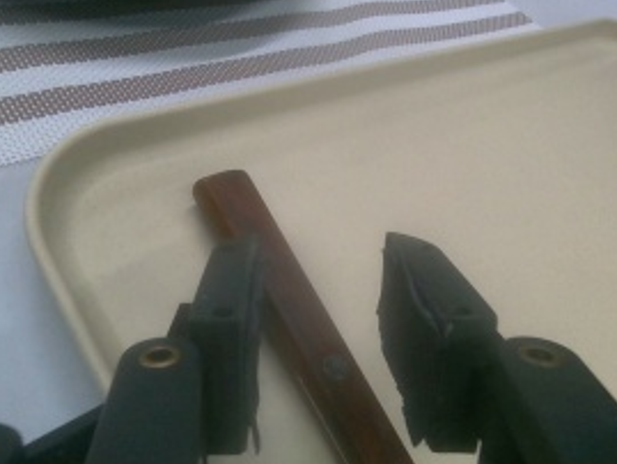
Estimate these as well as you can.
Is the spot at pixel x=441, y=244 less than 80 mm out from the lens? No.
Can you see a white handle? No.
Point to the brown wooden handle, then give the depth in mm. x=246, y=207, 133 mm
